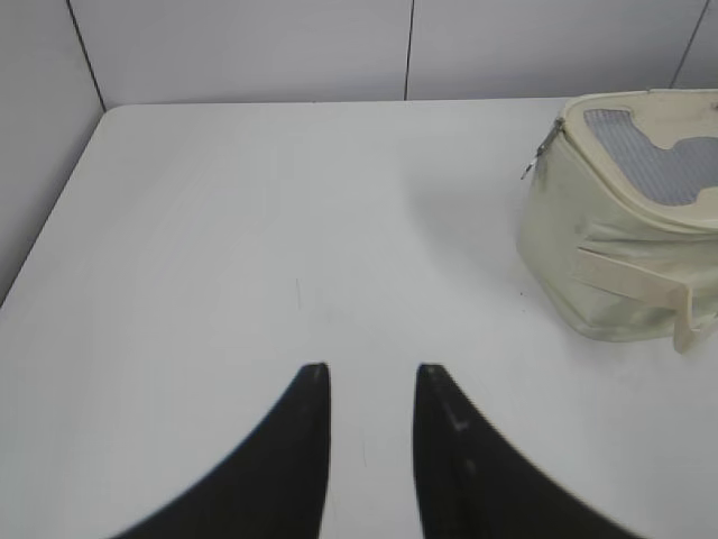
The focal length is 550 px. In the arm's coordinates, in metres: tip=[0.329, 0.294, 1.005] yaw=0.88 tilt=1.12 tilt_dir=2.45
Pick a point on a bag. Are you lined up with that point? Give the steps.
Bag: at (619, 233)
Spot straight below the gripper: below the image
Offset right in the image ≈ 0.169 m
Offset up in the image ≈ 0.208 m
Image right, in the arm's axes = (cos(yaw), sin(yaw)) = (cos(0.88), sin(0.88)) = (0.637, 0.771)
Image up, in the arm's axes = (-sin(yaw), cos(yaw)) = (-0.771, 0.637)
Move = offset right × image right + offset up × image up = 0.169 × (0.637, 0.771) + 0.208 × (-0.771, 0.637) = (-0.053, 0.263) m
Target = tip + move = (0.329, 0.294) + (-0.053, 0.263) = (0.276, 0.557) m
Distance to move = √((-0.053)² + 0.263²) = 0.268 m
Lined up (within 0.02 m)? 0.268 ≥ 0.02, so no
